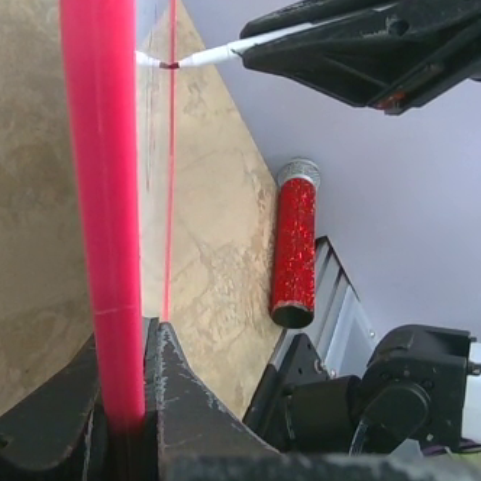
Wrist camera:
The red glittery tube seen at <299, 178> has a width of 38 millimetres.
